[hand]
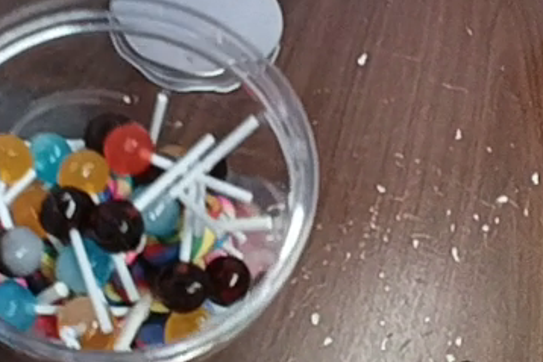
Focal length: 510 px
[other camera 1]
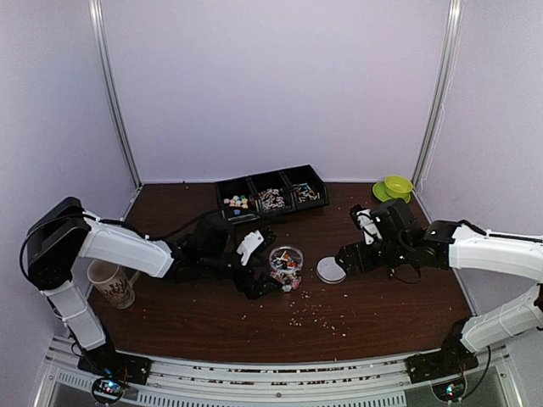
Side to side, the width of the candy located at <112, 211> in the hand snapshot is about 1.4 centimeters.
